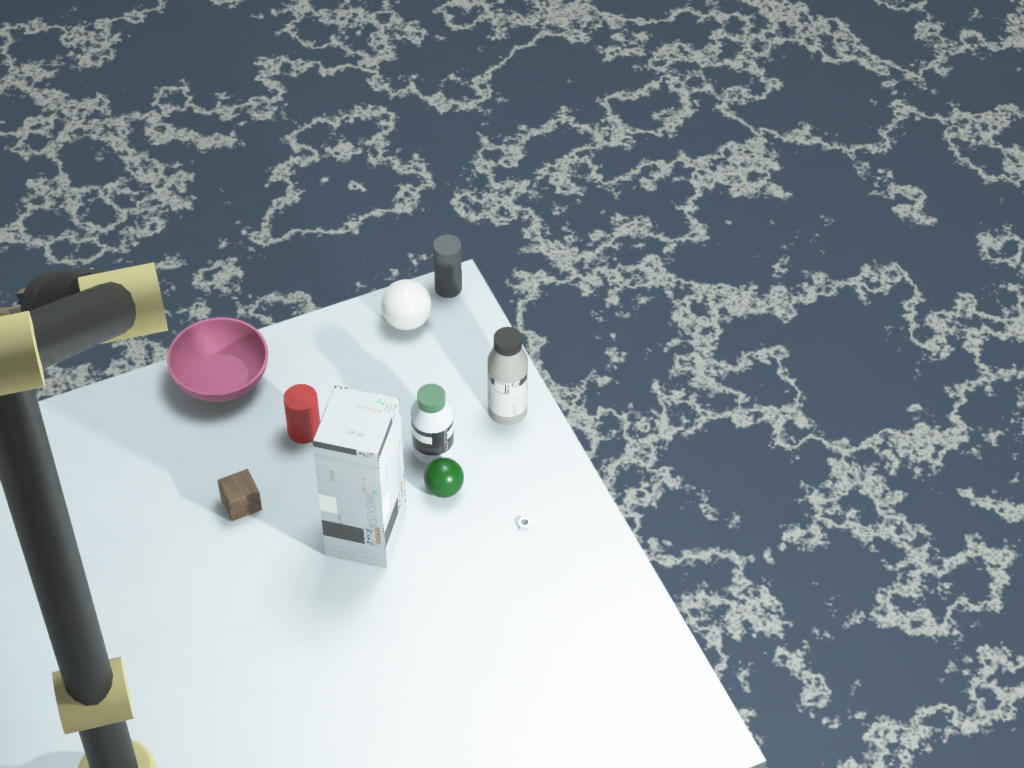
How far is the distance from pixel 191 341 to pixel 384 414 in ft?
1.233

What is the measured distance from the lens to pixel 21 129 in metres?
3.788

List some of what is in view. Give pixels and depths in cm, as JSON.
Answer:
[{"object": "box", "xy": [360, 476], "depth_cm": 207.8}]

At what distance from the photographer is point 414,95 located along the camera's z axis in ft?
12.616

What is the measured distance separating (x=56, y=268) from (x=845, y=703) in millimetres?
1502

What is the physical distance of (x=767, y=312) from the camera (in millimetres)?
3523

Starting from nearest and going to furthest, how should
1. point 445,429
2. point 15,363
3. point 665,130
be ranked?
1. point 15,363
2. point 445,429
3. point 665,130

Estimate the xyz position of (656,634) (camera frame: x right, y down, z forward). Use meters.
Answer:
(0.146, 0.253, 2.147)

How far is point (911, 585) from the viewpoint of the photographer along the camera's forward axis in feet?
10.450

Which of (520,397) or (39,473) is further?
(520,397)

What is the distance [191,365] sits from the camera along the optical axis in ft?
7.728

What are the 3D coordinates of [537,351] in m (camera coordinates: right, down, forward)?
(0.042, -0.053, 3.469)

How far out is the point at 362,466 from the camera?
206.4 centimetres

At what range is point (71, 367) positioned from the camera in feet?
11.303

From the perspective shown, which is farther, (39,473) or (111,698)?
(111,698)

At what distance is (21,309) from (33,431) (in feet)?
0.955

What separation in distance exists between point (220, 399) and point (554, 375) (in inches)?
47.27

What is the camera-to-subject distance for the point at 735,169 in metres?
3.730
